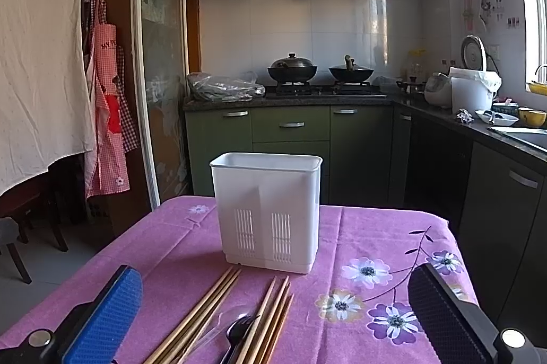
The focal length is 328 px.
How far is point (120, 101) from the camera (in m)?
1.314
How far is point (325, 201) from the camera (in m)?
2.099
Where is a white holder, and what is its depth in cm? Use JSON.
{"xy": [268, 216], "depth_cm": 43.0}
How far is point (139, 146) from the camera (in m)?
1.381
